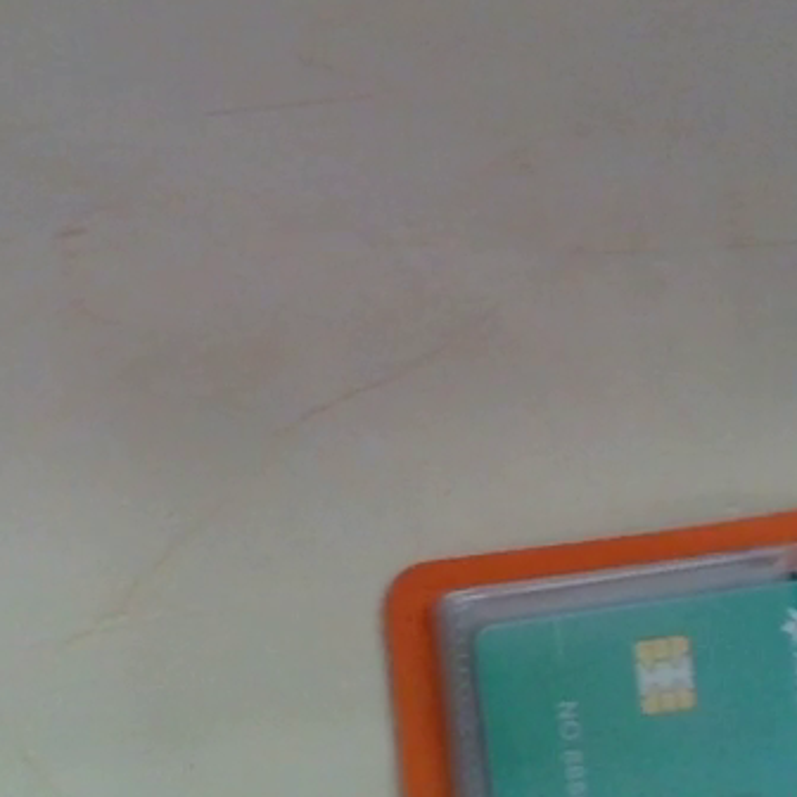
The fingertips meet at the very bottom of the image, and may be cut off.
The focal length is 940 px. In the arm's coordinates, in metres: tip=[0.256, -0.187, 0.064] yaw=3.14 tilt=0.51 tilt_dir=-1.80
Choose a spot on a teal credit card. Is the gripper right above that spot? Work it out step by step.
Teal credit card: at (653, 731)
Going straight down, the gripper lands at: (293, 686)
Gap right in the image ≈ 0.052 m
Gap up in the image ≈ -0.007 m
Image right, in the arm's axes = (cos(yaw), sin(yaw)) = (cos(3.14), sin(3.14)) = (-1.000, 0.002)
Image up, in the arm's axes = (-sin(yaw), cos(yaw)) = (-0.002, -1.000)
Move = gap right · image right + gap up · image up = 0.052 · (-1.000, 0.002) + (-0.007) · (-0.002, -1.000) = (-0.052, 0.007) m
New position = tip + move = (0.256, -0.187) + (-0.052, 0.007) = (0.204, -0.180) m
Distance to move = √((-0.052)² + 0.007²) = 0.052 m
Lined up (within 0.02 m)? 0.052 ≥ 0.02, so no
